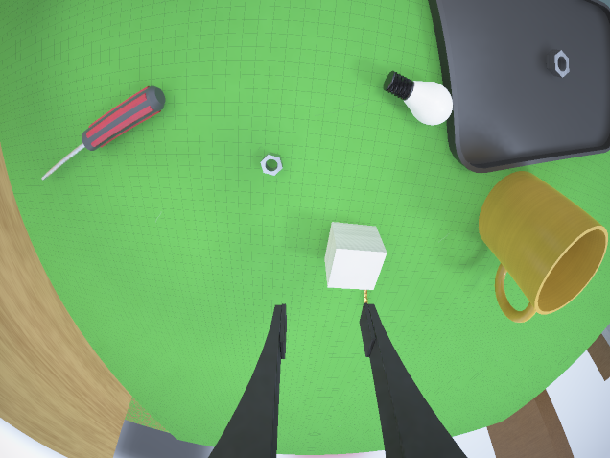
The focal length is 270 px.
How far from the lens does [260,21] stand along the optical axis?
0.129 metres

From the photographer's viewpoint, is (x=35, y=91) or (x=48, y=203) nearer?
(x=35, y=91)

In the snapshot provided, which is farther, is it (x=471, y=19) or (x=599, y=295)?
(x=599, y=295)

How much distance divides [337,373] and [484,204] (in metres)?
0.270

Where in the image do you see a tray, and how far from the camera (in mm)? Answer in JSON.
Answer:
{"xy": [519, 80], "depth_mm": 136}

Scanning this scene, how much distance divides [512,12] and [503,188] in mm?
137

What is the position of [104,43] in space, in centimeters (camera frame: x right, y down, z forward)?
(-14.0, -12.9, 12.4)

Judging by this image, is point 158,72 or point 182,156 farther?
point 182,156

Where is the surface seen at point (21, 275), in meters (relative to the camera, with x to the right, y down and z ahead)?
(-0.552, 0.089, 0.323)

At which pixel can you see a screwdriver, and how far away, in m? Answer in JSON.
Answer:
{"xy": [118, 121], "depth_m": 0.140}

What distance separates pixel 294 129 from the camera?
6.54 inches

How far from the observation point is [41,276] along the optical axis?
1.257 ft

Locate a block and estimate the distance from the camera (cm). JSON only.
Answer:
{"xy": [354, 256], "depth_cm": 17.8}

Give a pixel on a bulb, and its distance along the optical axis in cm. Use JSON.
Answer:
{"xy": [421, 98], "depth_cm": 13.3}

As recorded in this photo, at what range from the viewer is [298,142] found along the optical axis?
0.561 feet

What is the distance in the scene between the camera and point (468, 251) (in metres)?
0.220

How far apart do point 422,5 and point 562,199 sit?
0.529 ft

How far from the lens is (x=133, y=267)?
0.747 ft

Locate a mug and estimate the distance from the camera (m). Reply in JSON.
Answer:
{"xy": [538, 242], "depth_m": 0.132}

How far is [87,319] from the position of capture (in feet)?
0.923

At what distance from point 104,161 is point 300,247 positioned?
6.86 inches

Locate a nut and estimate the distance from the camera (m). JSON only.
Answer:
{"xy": [269, 169], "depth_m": 0.176}

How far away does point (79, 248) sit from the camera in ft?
0.709
